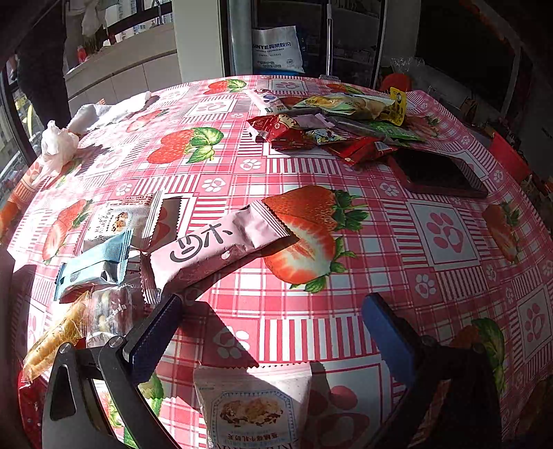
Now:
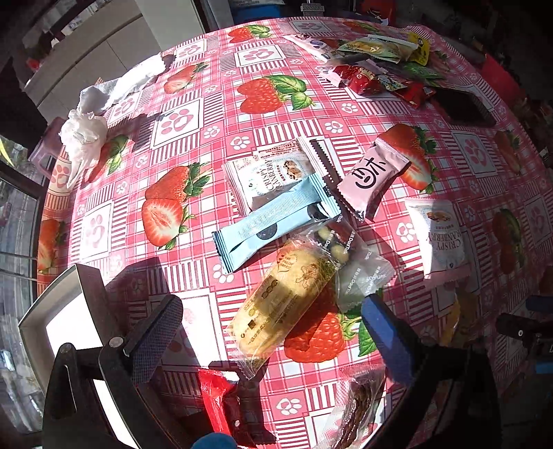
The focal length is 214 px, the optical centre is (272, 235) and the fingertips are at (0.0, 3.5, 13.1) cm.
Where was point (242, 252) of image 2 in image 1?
[62, 286]
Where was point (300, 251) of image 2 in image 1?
[76, 305]
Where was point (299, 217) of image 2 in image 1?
[93, 271]
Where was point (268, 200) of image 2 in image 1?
[91, 246]
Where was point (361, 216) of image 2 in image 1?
[159, 296]
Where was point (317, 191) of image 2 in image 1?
[120, 250]
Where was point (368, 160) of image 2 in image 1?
[211, 226]
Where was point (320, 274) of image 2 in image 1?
[67, 331]
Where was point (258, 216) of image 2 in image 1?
[78, 259]
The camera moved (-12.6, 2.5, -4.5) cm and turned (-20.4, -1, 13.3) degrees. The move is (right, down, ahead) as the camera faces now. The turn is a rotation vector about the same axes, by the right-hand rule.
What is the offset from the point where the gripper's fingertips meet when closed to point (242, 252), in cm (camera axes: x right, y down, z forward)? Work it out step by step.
In image 1: (62, 286)
Lens distortion: too large to triangulate
Estimated depth: about 16.1 cm
Right of the camera = (x - centre x) * depth / focal length = (242 - 272) * 16.1 / 214 = -2.3 cm
Down from the camera = (y - centre y) * depth / focal length = (252 - 235) * 16.1 / 214 = 1.3 cm
From the fingertips = (right, down, depth) - fingertips = (-2.3, 1.3, 16.1) - (0.0, 3.5, 13.1) = (-2.3, -2.2, 3.0) cm
Would closing now pinch that exact spot? no
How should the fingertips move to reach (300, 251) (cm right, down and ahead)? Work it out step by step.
In image 1: (76, 305)
Lens distortion: too large to triangulate
Estimated depth: about 14.2 cm
Right of the camera = (x - centre x) * depth / focal length = (300 - 272) * 14.2 / 214 = 1.9 cm
Down from the camera = (y - centre y) * depth / focal length = (251 - 235) * 14.2 / 214 = 1.1 cm
From the fingertips = (right, down, depth) - fingertips = (1.9, 1.1, 14.2) - (0.0, 3.5, 13.1) = (1.9, -2.4, 1.1) cm
Would closing now pinch that exact spot? no
